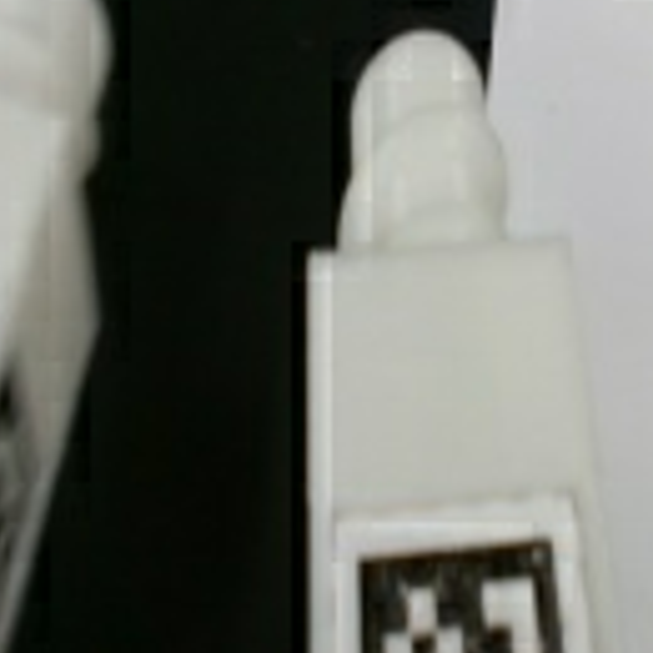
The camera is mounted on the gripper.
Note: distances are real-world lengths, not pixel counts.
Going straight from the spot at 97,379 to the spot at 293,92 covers 56 mm.
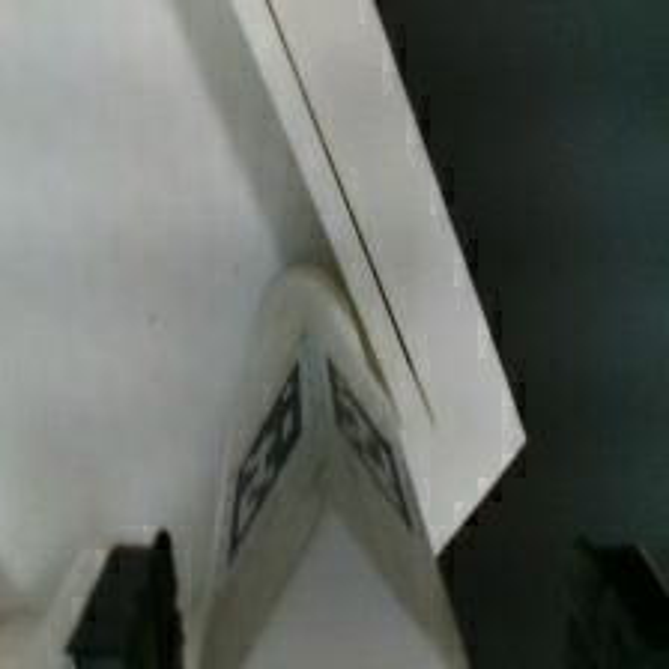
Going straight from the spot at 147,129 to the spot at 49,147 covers 28 mm.
